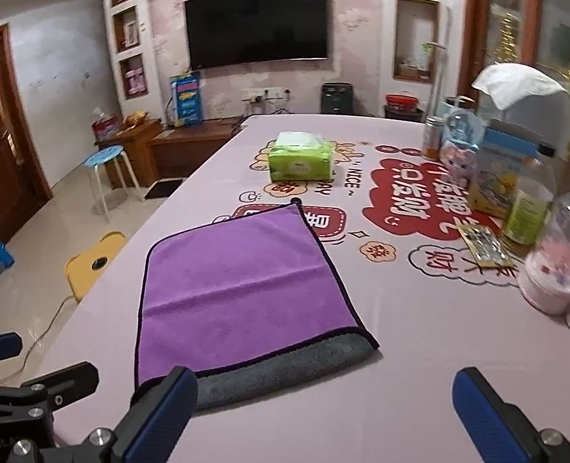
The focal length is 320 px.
The spot at (116, 375) and the spot at (429, 77): which one is nearer to the camera? -> The spot at (116, 375).
How far does the spot at (541, 84) lie from the point of view of this shot? A rough figure will do. -> 0.5m.
Which is nearest the camera out of the spot at (131, 109) and the spot at (159, 417)? -> The spot at (159, 417).
